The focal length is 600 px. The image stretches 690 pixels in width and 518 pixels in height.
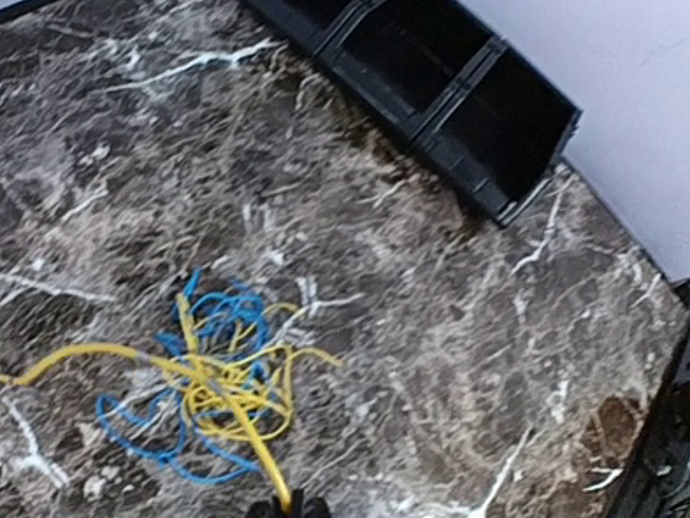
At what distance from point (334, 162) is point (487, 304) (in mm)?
192

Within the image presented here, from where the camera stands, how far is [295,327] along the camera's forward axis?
0.458m

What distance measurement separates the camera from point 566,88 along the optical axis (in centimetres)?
72.3

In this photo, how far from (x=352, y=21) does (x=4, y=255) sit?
367 mm

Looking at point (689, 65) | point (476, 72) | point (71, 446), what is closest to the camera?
point (71, 446)

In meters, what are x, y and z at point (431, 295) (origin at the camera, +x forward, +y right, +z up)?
(0.525, 0.075, -0.032)

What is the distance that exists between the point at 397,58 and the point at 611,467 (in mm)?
471

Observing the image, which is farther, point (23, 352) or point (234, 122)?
point (234, 122)

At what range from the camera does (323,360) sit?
0.455 metres

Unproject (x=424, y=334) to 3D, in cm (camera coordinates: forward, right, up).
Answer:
(50.5, 6.7, -6.4)

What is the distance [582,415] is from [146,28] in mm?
556

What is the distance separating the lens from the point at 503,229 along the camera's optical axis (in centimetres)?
60.0

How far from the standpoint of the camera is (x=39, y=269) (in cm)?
38.7

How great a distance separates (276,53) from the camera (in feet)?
1.875

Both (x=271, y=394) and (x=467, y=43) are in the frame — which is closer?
(x=271, y=394)

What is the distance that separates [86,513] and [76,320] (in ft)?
0.436

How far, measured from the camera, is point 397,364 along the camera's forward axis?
0.482 metres

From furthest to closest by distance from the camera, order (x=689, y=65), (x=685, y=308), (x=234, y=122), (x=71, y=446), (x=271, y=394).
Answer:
1. (x=685, y=308)
2. (x=689, y=65)
3. (x=234, y=122)
4. (x=271, y=394)
5. (x=71, y=446)

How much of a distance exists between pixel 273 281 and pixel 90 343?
0.148 m

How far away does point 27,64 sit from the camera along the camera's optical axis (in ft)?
1.467

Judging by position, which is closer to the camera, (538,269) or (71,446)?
(71,446)

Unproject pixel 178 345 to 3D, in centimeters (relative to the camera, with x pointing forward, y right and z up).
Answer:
(41.1, -11.6, -6.2)

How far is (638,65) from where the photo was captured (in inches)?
25.38
